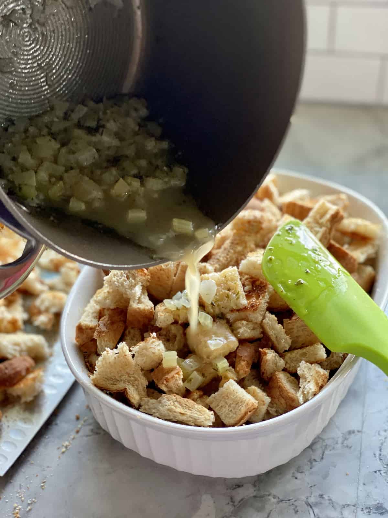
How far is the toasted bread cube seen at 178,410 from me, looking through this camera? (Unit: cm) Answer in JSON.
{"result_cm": 51.9}
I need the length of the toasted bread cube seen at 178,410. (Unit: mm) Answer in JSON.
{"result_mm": 43}
